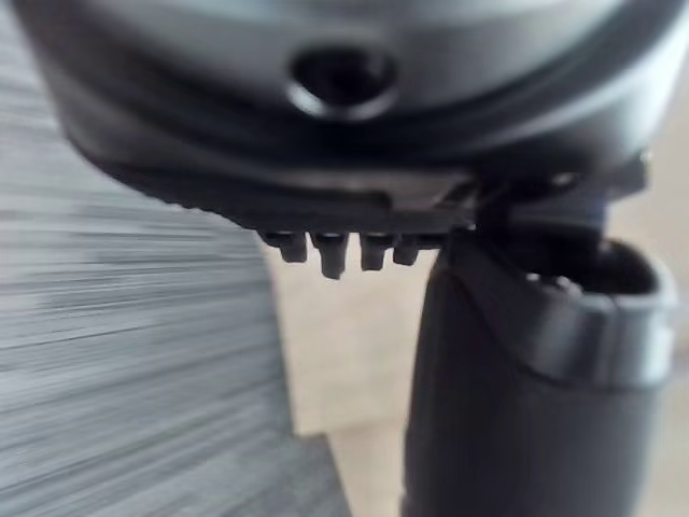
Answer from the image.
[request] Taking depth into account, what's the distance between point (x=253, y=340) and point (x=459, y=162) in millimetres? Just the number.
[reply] 652
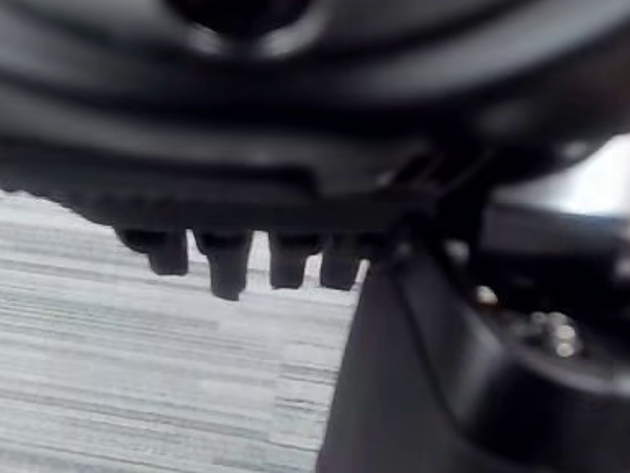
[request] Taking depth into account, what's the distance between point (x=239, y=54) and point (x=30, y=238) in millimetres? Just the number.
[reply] 701
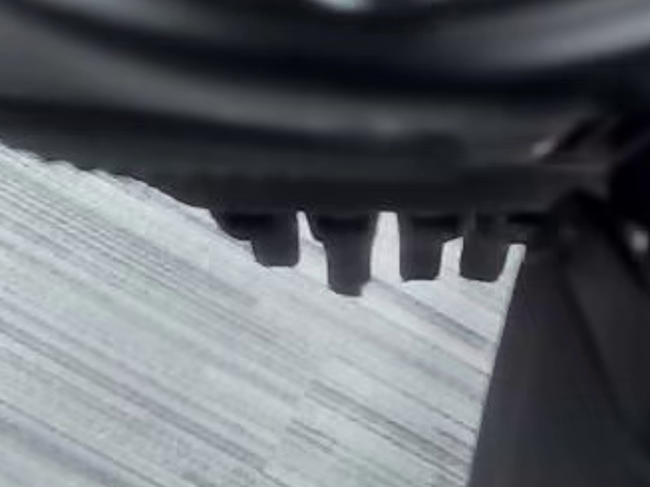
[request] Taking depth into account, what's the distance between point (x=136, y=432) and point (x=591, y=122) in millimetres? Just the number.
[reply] 528
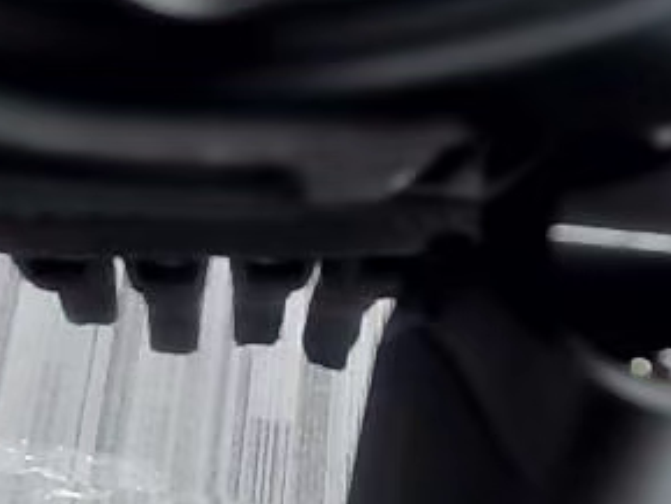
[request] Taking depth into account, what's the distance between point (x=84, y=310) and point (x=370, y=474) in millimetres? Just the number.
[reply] 79
